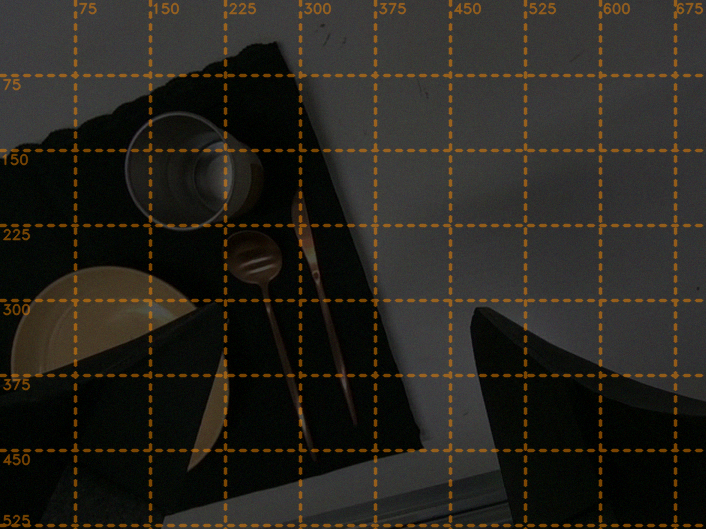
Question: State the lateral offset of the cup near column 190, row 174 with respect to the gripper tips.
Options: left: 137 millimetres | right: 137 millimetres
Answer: left: 137 millimetres

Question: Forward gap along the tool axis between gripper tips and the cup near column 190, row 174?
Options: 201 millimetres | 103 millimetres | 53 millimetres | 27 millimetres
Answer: 201 millimetres

